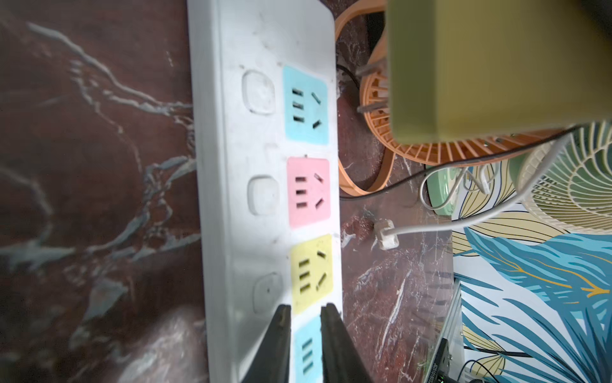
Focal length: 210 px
Looking at this photo, what's the depth of the power strip near column 264, row 186? A rough figure will do.
10 cm

Say whether the arm needs to shift left or right to align with the power strip near column 264, row 186.
left

